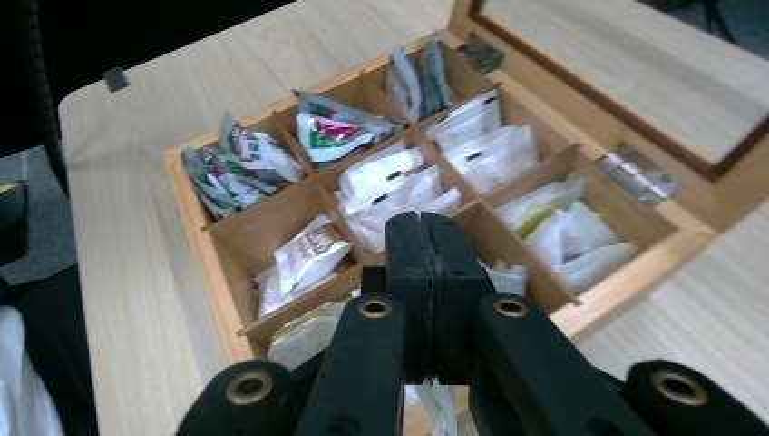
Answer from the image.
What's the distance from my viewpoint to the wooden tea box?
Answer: Roughly 0.200 m.
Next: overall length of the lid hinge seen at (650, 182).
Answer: Roughly 0.037 m.
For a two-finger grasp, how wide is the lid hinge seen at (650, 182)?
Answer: 0.020 m, roughly.
